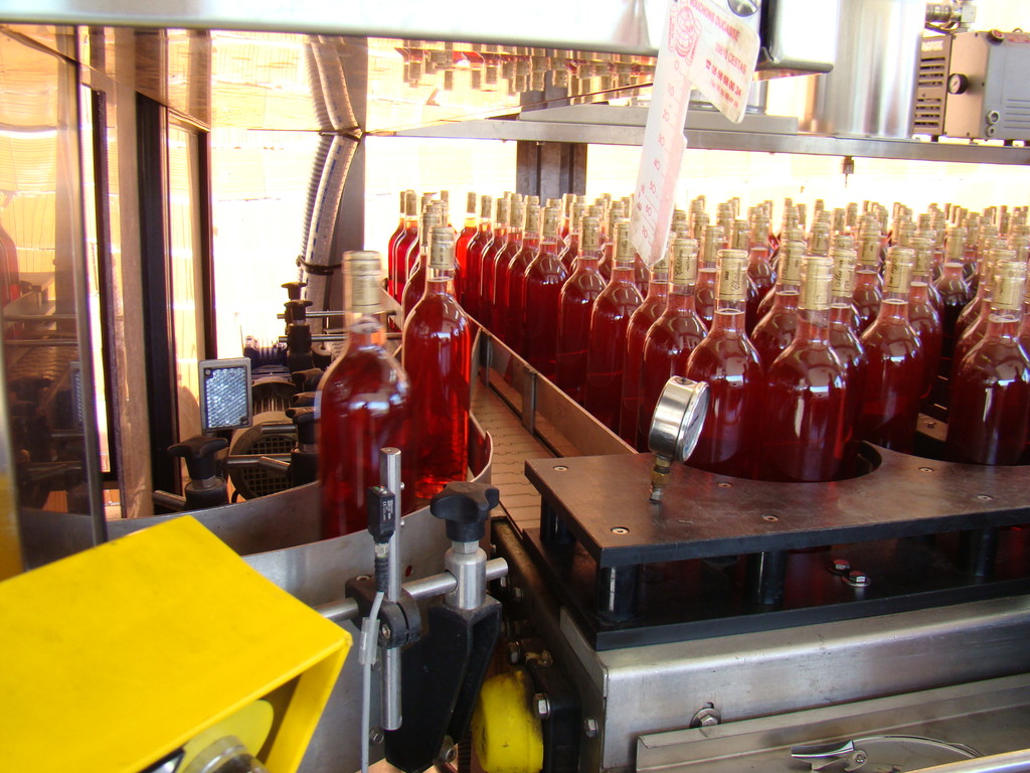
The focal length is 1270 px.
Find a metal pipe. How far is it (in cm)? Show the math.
Position in the image: (391, 589)
Endpoints: (391, 448), (391, 729)
Span in pixels = 729 - 448 = 281 px
Actual span ≈ 26.3 cm
Distance = focal length * actual span / span in pixels = 1270 * 26.3 / 281 = 118.9 cm
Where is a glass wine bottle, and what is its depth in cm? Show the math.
Position in the image: (360, 409)
Endpoints: (352, 531), (371, 254)
Span in pixels = sqrt((371 - 352)^2 + (531 - 254)^2) = 278 px
Actual span ≈ 31.2 cm
Distance = focal length * actual span / span in pixels = 1270 * 31.2 / 278 = 142.5 cm
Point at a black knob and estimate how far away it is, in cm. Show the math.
Position in the image: (465, 509)
Endpoints: (446, 520), (497, 489)
Span in pixels = sqrt((497 - 446)^2 + (520 - 489)^2) = 60 px
Actual span ≈ 5.7 cm
Distance = focal length * actual span / span in pixels = 1270 * 5.7 / 60 = 120.7 cm
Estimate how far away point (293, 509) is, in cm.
144.5
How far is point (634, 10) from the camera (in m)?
1.119
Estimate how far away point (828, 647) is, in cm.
138.2
